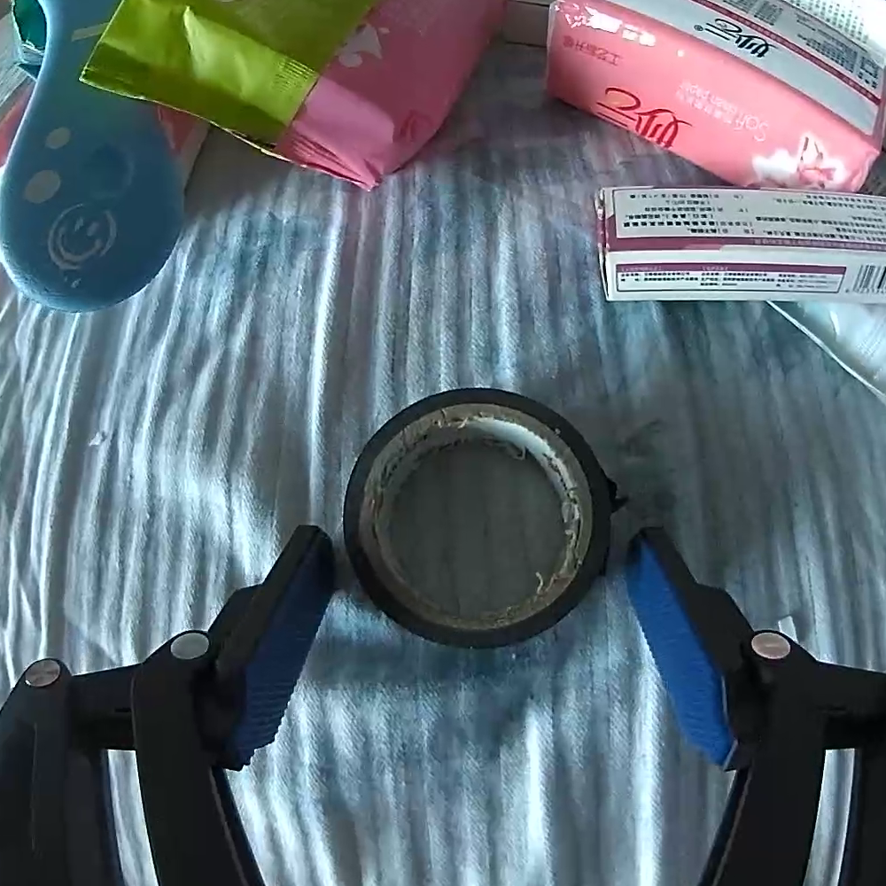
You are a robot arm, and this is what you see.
With pixel rows counted downward from the top edge, which has the larger row number, the black tape roll or the blue toy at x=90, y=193?
=> the black tape roll
Suppose the robot picks up the black tape roll, then the blue toy. Which way does its hand move between the picks, right or left?
=> left
Which side of the image, left or right, is nearer to the blue toy?
=> left
